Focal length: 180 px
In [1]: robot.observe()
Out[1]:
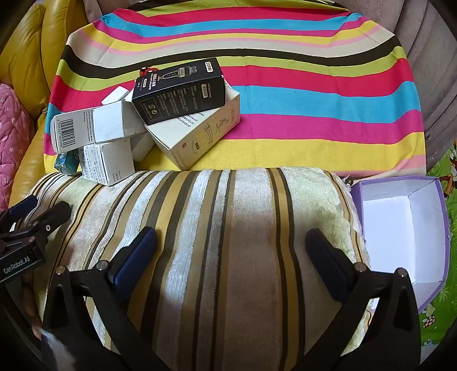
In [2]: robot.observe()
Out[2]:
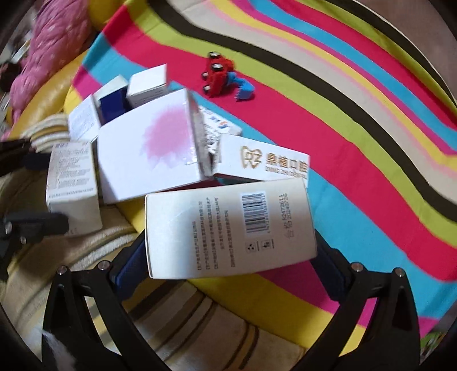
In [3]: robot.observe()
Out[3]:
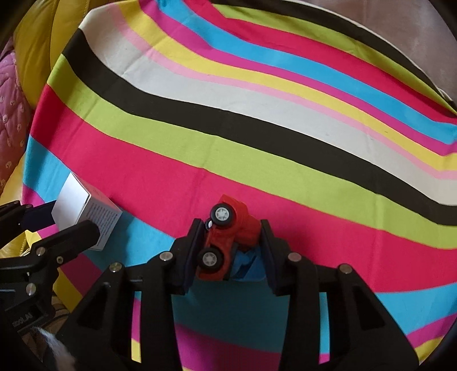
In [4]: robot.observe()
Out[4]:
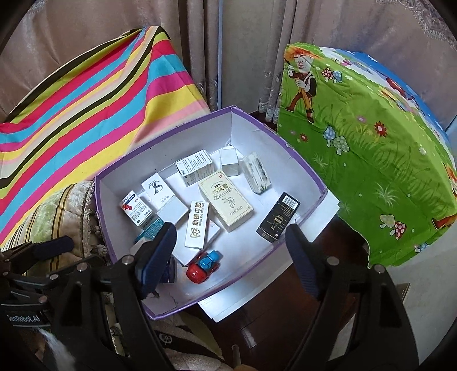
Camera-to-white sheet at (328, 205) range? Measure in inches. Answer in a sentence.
It's about 13.3 in away.
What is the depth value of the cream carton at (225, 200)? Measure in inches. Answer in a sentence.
Its depth is about 11.2 in.
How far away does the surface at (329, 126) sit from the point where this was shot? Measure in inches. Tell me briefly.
About 17.1 in from the camera.
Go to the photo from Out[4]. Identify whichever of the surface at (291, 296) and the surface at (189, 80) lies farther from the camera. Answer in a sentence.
The surface at (291, 296) is the farther one.
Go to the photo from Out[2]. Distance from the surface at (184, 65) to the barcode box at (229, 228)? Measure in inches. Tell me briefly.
roughly 8.9 in
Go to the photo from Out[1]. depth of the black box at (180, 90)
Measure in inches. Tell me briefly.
Roughly 5.1 in from the viewpoint.
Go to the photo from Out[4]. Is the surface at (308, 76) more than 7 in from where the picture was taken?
Yep
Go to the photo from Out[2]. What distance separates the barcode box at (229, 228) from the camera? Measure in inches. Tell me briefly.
Somewhere near 3.4 in.
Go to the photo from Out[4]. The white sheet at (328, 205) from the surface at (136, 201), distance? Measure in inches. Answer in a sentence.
I get 15.3 in.
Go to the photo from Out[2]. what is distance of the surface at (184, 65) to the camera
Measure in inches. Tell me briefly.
8.0 in.
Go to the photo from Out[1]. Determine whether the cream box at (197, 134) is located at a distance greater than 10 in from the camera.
Nope
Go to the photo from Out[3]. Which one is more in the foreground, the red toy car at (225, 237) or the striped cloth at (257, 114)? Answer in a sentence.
I'd say the red toy car.
